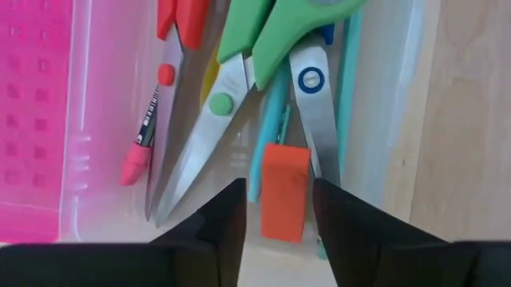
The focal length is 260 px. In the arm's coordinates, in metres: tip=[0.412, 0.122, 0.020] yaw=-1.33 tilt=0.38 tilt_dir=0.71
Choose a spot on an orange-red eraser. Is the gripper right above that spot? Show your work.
Orange-red eraser: at (285, 191)
Going straight down, the gripper lands at: (282, 188)
Offset right in the image ≈ 0.002 m
Offset up in the image ≈ -0.001 m
Image right, in the arm's axes = (cos(yaw), sin(yaw)) = (cos(-1.33), sin(-1.33)) = (0.238, -0.971)
Image up, in the arm's axes = (-sin(yaw), cos(yaw)) = (0.971, 0.238)
Move = offset right × image right + offset up × image up = 0.002 × (0.238, -0.971) + (-0.001) × (0.971, 0.238) = (0.000, -0.002) m
Target = tip + move = (0.412, 0.122) + (0.000, -0.002) = (0.412, 0.120) m
Distance to move = √(0.000² + (-0.002)²) = 0.002 m
Lined up (within 0.02 m)? 0.002 < 0.02, so yes
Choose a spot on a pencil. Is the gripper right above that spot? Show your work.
Pencil: at (143, 135)
Going straight down, the gripper lands at: (282, 188)
Offset right in the image ≈ -0.071 m
Offset up in the image ≈ 0.024 m
Image right, in the arm's axes = (cos(yaw), sin(yaw)) = (cos(-1.33), sin(-1.33)) = (0.238, -0.971)
Image up, in the arm's axes = (-sin(yaw), cos(yaw)) = (0.971, 0.238)
Move = offset right × image right + offset up × image up = -0.071 × (0.238, -0.971) + 0.024 × (0.971, 0.238) = (0.006, 0.075) m
Target = tip + move = (0.412, 0.122) + (0.006, 0.075) = (0.418, 0.197) m
Distance to move = √(0.006² + 0.075²) = 0.075 m
Lined up (within 0.02 m)? 0.075 ≥ 0.02, so no
